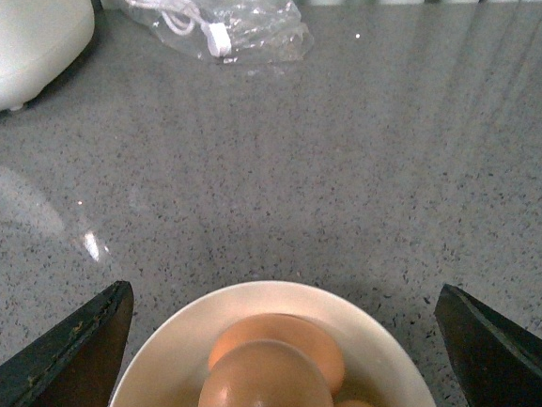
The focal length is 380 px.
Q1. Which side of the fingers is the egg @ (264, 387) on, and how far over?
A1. Left 0.3 cm.

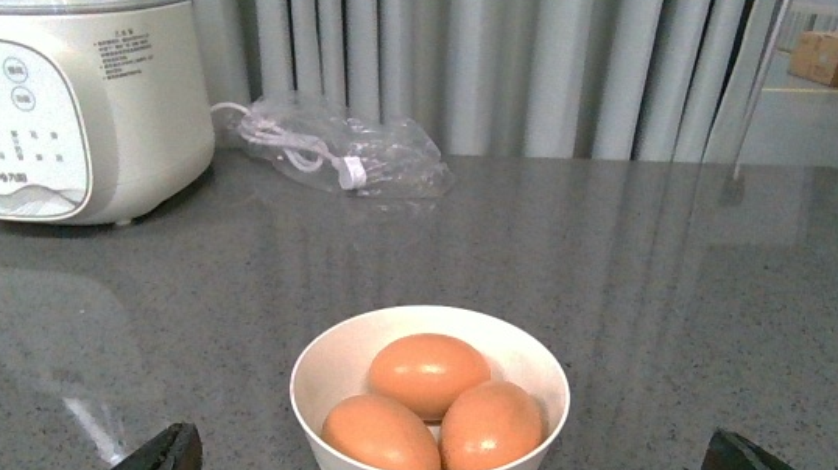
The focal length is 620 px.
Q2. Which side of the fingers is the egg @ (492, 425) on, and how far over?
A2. Right 3.2 cm.

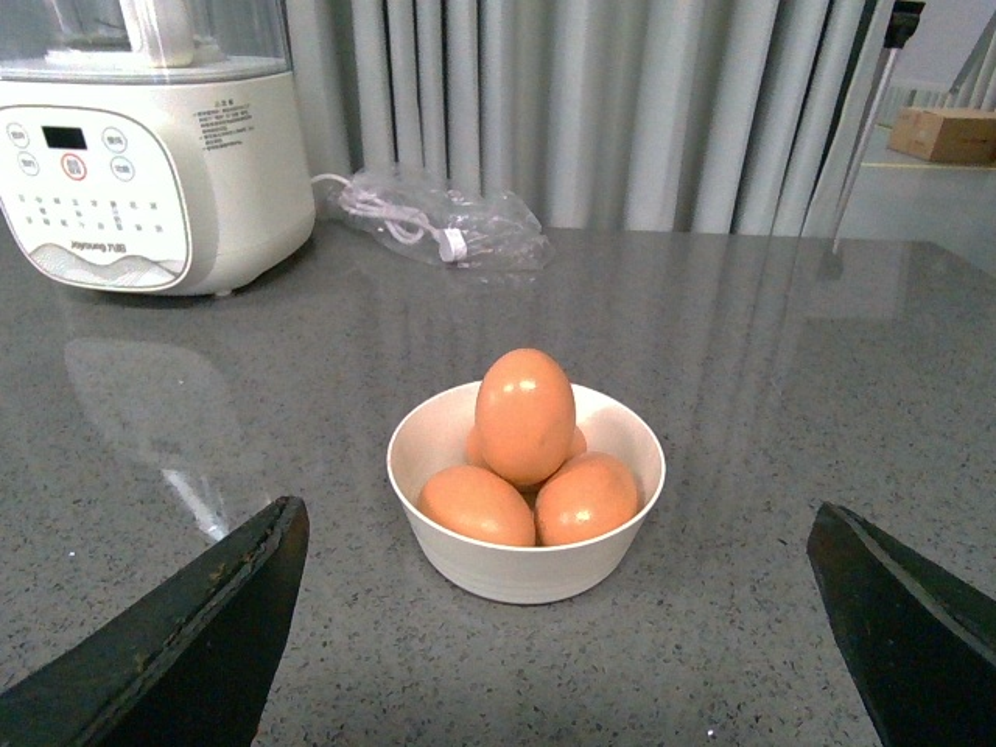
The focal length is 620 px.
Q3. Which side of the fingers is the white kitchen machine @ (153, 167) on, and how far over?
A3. Left 24.9 cm.

